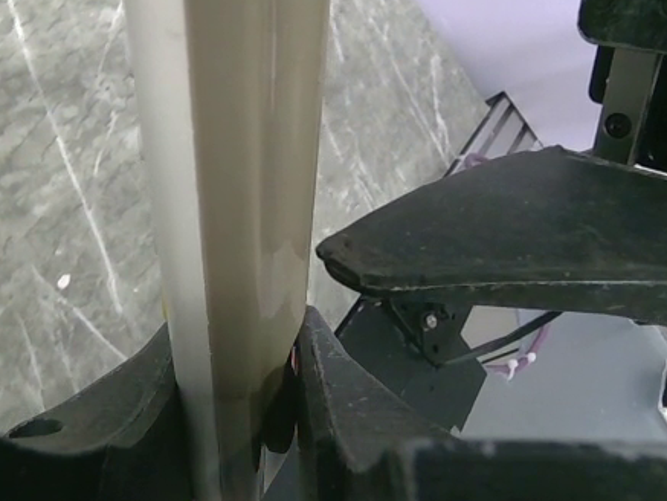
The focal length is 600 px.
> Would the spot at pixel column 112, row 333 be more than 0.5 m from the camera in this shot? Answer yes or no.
No
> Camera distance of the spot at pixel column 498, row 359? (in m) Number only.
0.516
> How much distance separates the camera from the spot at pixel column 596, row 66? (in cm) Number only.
15.0
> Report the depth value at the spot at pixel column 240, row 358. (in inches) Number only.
3.4
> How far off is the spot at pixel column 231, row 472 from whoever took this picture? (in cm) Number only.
10.4
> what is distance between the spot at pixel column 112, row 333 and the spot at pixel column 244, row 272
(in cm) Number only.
24.0
